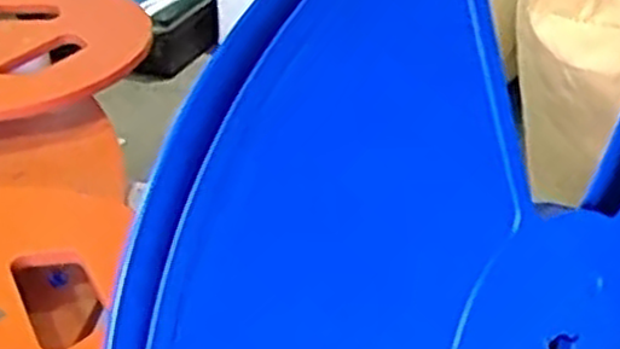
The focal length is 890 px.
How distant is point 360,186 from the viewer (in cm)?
25.4

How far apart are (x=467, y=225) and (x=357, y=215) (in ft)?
0.144

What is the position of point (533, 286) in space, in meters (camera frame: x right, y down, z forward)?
(0.075, 0.038, 0.304)

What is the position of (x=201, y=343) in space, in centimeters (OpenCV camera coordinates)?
(-2.7, 4.3, 22.1)

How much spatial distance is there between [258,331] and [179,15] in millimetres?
1591

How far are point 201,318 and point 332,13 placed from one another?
8.5 cm

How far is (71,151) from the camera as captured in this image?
0.692 m

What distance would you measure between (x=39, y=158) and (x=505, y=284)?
0.472 metres

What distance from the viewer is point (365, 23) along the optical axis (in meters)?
0.241

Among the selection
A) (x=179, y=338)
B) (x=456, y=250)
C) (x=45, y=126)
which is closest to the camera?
(x=179, y=338)

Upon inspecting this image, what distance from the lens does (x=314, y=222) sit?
244 mm

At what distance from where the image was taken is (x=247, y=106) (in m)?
0.219

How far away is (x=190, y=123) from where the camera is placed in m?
0.231

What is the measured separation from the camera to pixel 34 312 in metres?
0.512

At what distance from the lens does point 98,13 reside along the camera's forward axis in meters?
0.794

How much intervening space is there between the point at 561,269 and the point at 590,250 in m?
0.016

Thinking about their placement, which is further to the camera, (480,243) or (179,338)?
(480,243)

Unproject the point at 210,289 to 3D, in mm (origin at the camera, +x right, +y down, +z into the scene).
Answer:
(-25, 29, 221)

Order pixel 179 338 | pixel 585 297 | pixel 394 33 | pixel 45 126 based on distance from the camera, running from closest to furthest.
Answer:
pixel 179 338 → pixel 394 33 → pixel 585 297 → pixel 45 126

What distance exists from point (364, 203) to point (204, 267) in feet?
0.190

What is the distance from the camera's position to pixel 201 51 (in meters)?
1.834

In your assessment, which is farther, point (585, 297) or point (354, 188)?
point (585, 297)

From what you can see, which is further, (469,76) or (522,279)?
(522,279)
